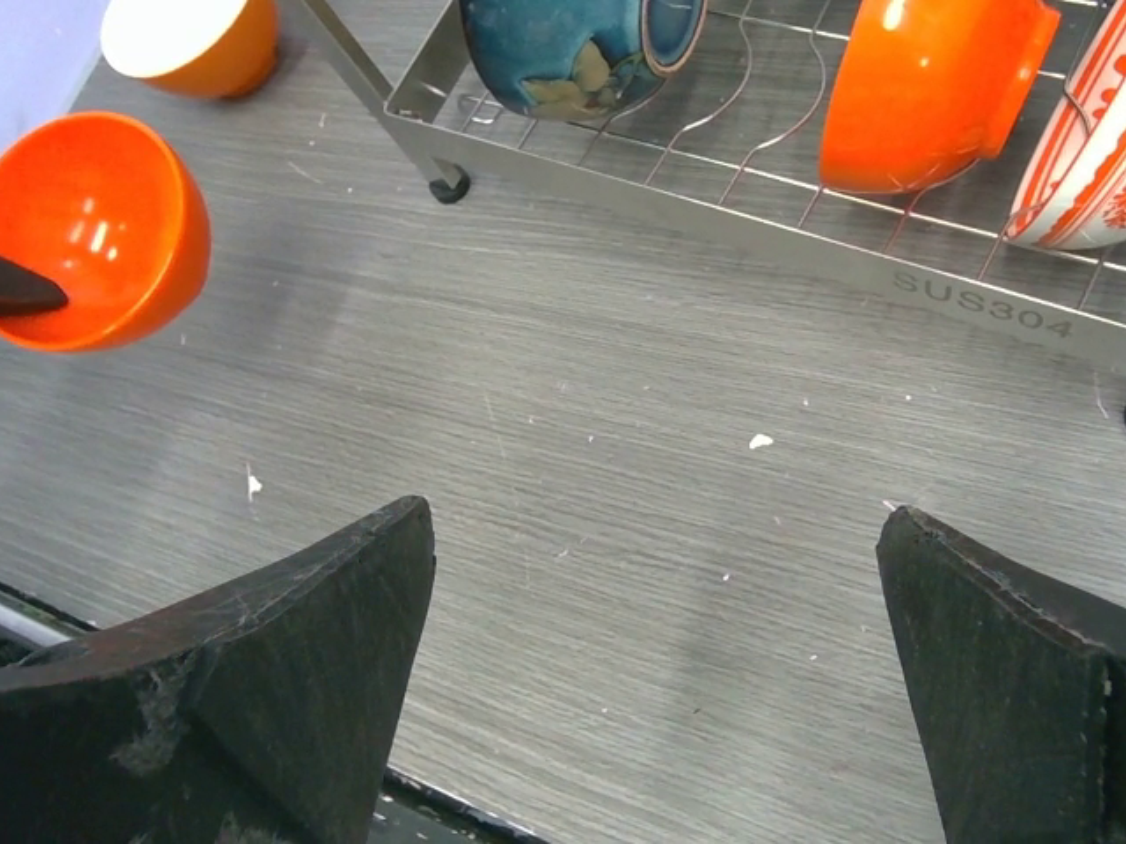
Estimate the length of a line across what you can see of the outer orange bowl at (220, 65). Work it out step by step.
Real size ≈ 10.6 cm
Edges: (102, 49), (275, 49)
Apparent size = 275 − 102 = 173 px
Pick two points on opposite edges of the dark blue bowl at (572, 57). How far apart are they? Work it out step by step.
Real size ≈ 9.3 cm
Edges: (472, 60), (685, 60)
Apparent size = 685 − 472 = 213 px
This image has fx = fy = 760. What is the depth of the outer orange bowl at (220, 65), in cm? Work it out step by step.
Depth = focal length × real size / apparent size = 760 × 10.6 / 173 = 46.6 cm
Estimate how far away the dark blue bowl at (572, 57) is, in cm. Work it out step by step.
Depth = focal length × real size / apparent size = 760 × 9.3 / 213 = 33.2 cm
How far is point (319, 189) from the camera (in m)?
0.473
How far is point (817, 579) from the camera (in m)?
0.321
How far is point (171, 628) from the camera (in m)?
0.084
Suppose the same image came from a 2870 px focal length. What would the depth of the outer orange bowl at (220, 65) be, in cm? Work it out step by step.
Depth = focal length × real size / apparent size = 2870 × 10.6 / 173 = 175.8 cm
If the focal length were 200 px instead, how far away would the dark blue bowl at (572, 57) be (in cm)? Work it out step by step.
Depth = focal length × real size / apparent size = 200 × 9.3 / 213 = 8.7 cm
